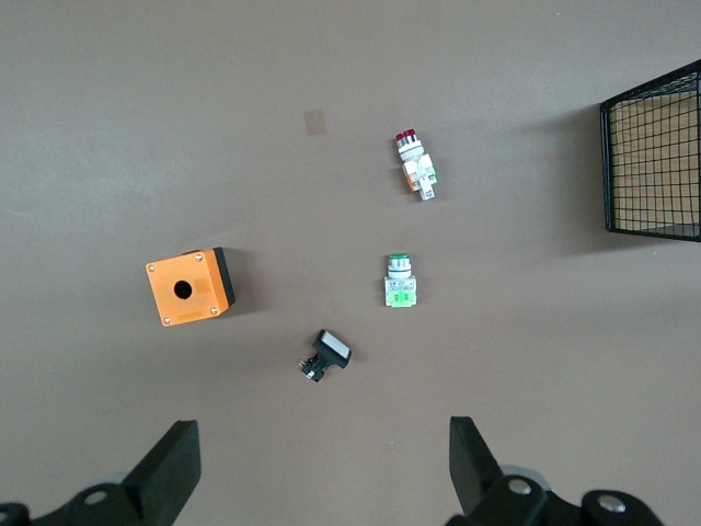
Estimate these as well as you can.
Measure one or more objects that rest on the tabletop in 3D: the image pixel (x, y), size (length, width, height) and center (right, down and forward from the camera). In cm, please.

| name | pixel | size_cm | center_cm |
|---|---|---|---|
| orange box | [196, 285] | [7.9, 7.7, 6.2] | [-18.8, 2.5, 52.1] |

